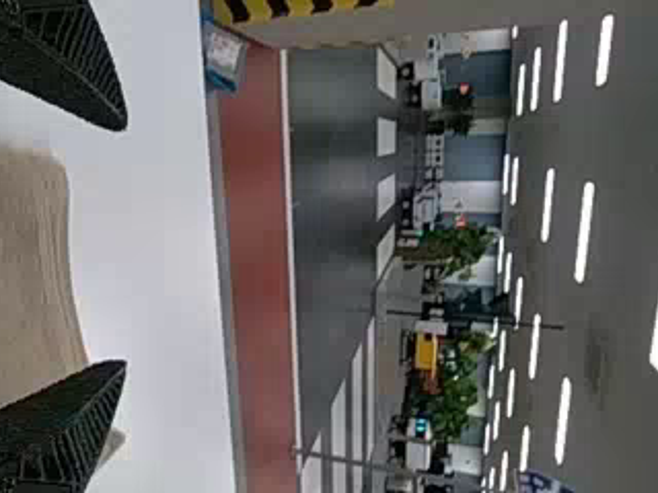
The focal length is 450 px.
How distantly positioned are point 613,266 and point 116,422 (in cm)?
545.8

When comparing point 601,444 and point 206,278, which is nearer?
point 206,278

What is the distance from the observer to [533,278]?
9093mm

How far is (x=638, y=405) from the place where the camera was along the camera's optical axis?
405.4 centimetres

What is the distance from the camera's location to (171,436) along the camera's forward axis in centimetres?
43.6

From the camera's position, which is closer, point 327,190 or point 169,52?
point 169,52

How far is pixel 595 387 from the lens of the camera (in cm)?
518.3

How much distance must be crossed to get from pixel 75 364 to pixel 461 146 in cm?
1386.7

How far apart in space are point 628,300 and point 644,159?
1340 millimetres

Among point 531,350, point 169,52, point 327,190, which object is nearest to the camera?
point 169,52

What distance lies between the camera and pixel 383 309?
682.5 centimetres

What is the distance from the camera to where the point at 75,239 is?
0.309 m

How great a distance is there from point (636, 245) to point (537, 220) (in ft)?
15.326

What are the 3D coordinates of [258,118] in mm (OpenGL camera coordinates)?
(-429, 774, -2655)

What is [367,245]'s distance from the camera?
5923 millimetres

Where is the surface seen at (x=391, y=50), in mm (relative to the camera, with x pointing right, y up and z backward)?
(986, 3121, -7095)

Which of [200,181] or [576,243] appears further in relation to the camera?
[576,243]

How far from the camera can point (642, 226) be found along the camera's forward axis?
164.17 inches

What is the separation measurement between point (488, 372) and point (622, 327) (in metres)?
8.577

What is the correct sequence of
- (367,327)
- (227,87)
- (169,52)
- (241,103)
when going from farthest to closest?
(367,327) > (241,103) > (227,87) > (169,52)

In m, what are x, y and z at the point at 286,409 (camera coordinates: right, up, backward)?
(-0.320, -1.227, -3.330)

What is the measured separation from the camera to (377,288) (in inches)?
264.21

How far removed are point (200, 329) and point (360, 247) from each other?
16.734ft
